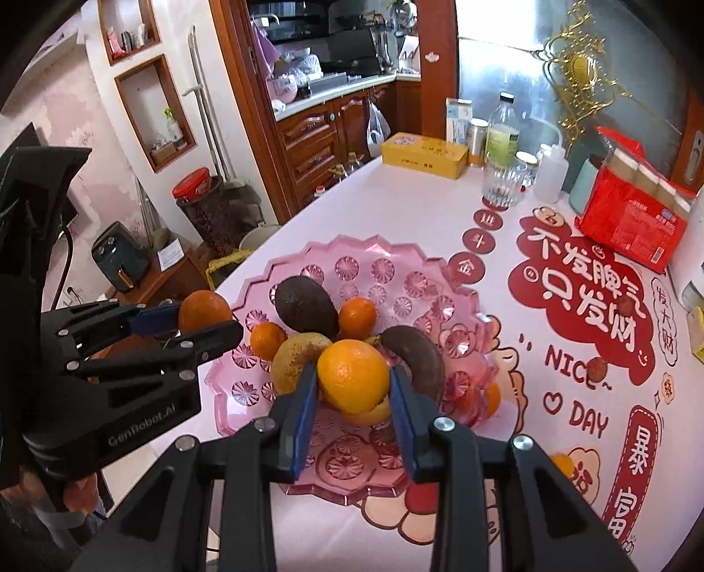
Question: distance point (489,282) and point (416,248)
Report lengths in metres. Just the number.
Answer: 0.133

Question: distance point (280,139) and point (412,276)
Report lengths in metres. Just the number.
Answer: 1.121

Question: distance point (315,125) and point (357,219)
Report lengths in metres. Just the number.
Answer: 1.171

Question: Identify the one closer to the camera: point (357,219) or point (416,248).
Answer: point (416,248)

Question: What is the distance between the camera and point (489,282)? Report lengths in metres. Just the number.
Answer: 0.345

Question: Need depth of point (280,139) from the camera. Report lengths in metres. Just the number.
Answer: 1.049

